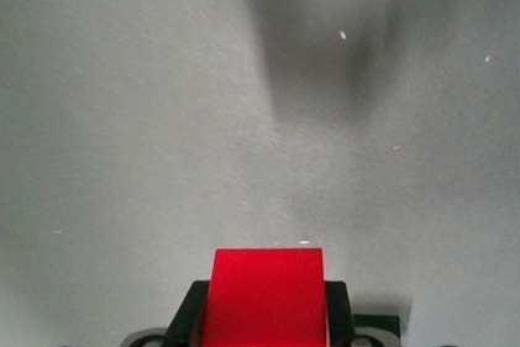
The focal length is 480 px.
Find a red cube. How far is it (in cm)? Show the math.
Position in the image: (266, 317)
Opposite edges: (203, 327), (326, 324)
Size in the image = sqrt((326 - 203)^2 + (327 - 324)^2) = 123 px
Real size: about 3.3 cm
Distance from the camera = focal length * real size / size in the image = 480 * 3.3 / 123 = 12.9 cm
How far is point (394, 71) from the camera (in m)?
0.180
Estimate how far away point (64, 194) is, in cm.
24.4
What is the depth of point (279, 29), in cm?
17.3
